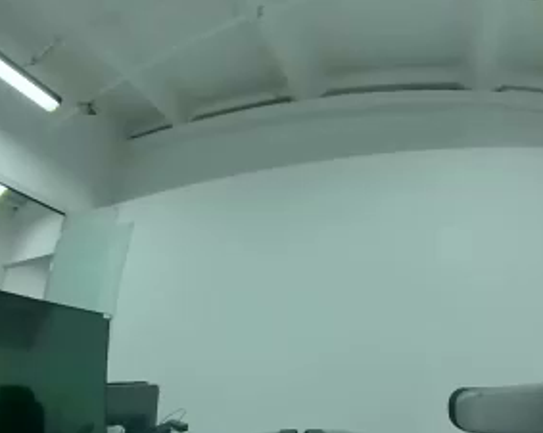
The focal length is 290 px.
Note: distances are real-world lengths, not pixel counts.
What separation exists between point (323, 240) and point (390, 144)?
39.52 inches

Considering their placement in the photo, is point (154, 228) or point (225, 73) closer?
point (154, 228)

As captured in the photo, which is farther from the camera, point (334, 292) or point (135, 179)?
point (135, 179)

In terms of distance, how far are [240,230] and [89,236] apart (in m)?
1.727

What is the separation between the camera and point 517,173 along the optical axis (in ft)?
5.025

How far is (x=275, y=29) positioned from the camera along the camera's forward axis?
2.155 m

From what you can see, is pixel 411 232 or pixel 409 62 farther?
pixel 409 62

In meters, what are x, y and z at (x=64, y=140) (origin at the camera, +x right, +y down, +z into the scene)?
(-2.224, -0.914, 2.879)

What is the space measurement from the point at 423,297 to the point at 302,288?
2.339 feet

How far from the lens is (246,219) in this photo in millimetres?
2182

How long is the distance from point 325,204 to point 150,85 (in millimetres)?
2292

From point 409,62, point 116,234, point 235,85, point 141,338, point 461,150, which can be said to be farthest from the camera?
point 235,85

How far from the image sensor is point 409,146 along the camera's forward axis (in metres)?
2.115

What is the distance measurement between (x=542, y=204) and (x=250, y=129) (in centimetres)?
252.6

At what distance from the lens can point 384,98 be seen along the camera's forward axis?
94.22 inches

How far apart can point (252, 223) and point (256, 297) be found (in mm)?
577

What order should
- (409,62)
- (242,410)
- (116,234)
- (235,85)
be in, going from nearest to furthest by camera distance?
(242,410)
(409,62)
(116,234)
(235,85)

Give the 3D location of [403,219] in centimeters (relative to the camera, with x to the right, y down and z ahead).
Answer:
(80.1, -0.6, 167.9)

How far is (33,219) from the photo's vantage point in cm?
268.2

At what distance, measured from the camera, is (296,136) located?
2.644 m

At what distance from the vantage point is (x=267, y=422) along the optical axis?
1379mm

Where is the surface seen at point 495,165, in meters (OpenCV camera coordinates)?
(1.428, -0.401, 1.617)

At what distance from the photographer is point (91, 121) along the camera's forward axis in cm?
321.1
